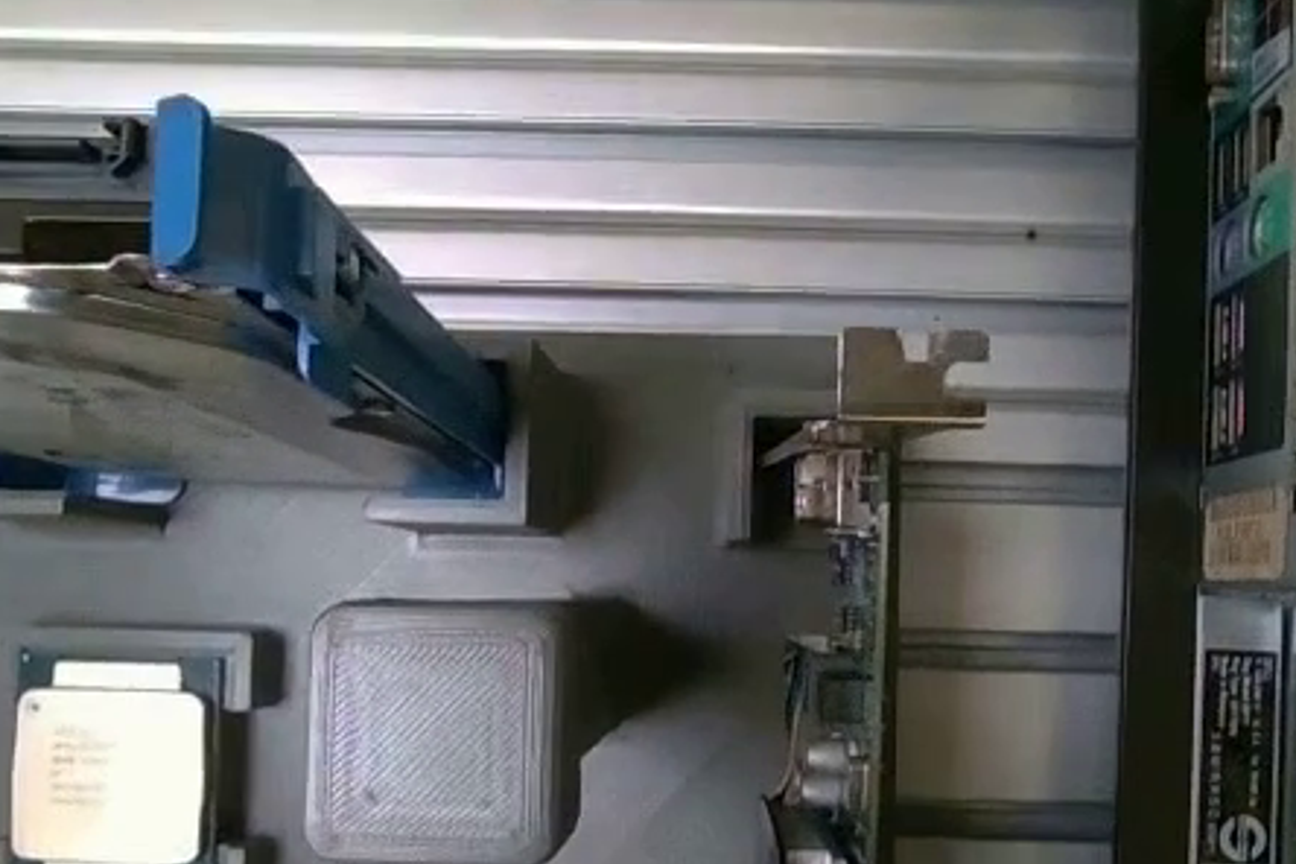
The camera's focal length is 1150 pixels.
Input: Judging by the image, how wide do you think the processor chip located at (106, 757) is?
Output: 1.7 inches.
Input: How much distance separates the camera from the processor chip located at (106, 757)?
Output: 9.8 inches.
